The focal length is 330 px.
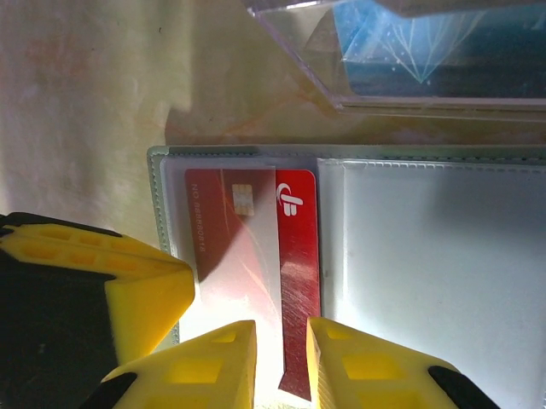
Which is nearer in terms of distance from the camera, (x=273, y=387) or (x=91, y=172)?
(x=273, y=387)

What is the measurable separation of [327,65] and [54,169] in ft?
0.64

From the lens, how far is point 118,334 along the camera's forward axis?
10.2cm

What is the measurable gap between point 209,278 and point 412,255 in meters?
0.08

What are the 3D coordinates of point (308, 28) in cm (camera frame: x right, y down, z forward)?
(1.0, -5.3, 10.0)

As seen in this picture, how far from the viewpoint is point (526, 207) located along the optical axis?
0.244ft

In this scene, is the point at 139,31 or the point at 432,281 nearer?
the point at 432,281

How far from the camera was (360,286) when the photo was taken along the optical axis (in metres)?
0.10

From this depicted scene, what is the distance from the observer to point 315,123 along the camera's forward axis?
105mm

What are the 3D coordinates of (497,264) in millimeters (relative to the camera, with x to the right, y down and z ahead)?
(53, 14, 79)

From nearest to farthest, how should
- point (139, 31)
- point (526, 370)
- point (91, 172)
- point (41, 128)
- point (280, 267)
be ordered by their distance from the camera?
point (526, 370) → point (280, 267) → point (139, 31) → point (91, 172) → point (41, 128)

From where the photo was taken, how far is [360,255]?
98 millimetres

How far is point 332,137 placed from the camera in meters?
0.10

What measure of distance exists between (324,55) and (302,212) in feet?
0.16

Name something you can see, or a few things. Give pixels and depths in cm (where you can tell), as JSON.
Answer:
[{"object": "blue card", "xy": [409, 43]}, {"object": "clear plastic case", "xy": [375, 68]}, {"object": "red card", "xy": [294, 256], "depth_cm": 11.0}]

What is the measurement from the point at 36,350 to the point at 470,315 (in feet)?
0.39

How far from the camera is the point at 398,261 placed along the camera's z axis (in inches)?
3.63

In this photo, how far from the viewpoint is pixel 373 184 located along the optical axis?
92 mm
